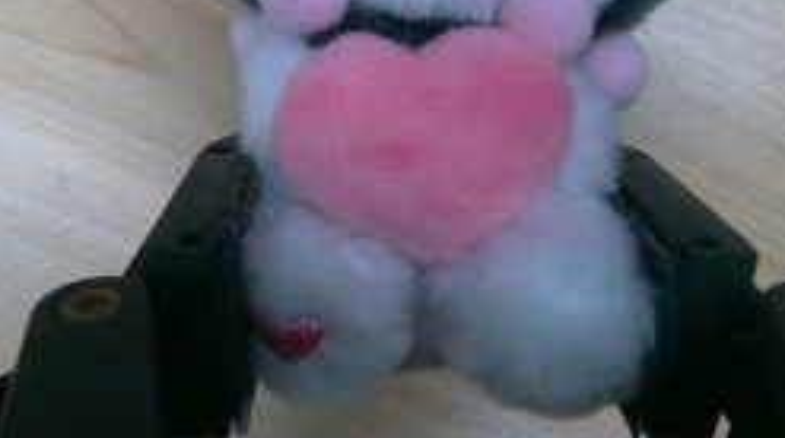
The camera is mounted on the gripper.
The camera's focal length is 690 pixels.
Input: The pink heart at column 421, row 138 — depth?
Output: approximately 61 mm
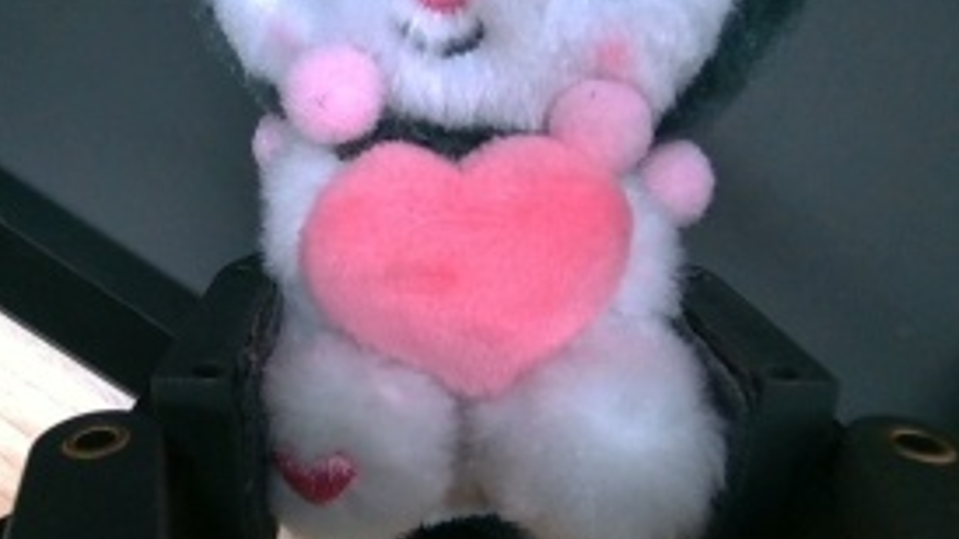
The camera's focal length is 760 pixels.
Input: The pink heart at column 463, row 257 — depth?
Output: approximately 62 mm
